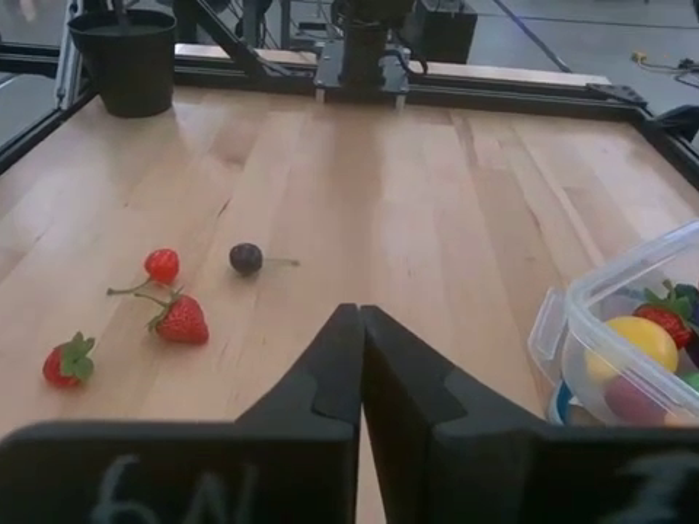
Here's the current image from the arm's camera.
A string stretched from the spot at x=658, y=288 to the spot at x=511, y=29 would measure 157.1in.
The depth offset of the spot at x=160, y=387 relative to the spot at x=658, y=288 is -1.7in.
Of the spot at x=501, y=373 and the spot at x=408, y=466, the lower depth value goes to the spot at x=408, y=466.
